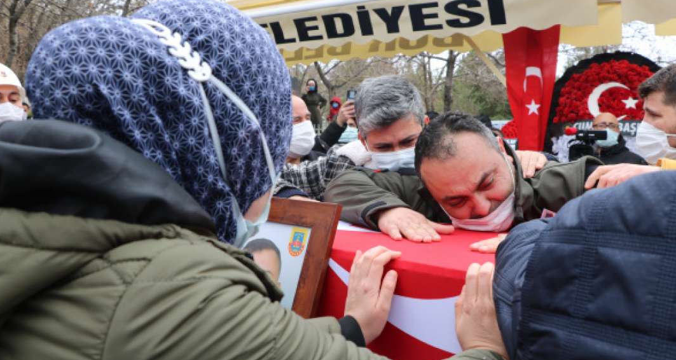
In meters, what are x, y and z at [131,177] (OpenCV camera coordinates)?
(-0.34, 0.00, 0.91)

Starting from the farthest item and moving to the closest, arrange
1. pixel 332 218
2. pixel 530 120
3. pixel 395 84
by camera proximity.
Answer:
pixel 530 120 > pixel 395 84 > pixel 332 218

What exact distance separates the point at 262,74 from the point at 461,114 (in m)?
1.29

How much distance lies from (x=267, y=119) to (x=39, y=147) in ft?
1.74

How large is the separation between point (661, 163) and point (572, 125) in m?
4.16

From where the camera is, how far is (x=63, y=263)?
0.84 meters

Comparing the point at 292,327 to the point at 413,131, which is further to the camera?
the point at 413,131

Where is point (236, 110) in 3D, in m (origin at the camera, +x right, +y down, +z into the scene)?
(-0.22, -0.15, 1.19)

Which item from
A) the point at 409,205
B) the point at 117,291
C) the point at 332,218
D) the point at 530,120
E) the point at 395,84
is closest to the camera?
the point at 117,291

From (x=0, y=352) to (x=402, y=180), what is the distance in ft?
6.45

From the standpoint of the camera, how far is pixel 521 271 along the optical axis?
1122 mm

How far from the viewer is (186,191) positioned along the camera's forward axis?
41.6 inches

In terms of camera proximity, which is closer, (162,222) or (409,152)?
(162,222)

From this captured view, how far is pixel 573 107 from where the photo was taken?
5989 mm

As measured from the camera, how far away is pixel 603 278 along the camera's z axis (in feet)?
2.89

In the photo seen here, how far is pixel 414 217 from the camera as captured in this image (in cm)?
209

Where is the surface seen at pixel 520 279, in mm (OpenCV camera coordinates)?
(378, 206, 1106)

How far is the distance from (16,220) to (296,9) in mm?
5630

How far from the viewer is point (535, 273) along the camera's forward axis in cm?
98

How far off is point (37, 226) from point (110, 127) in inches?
11.0

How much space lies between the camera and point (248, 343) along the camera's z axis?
88cm

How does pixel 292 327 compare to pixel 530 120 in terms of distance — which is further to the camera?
pixel 530 120

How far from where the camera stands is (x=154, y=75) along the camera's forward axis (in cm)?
108
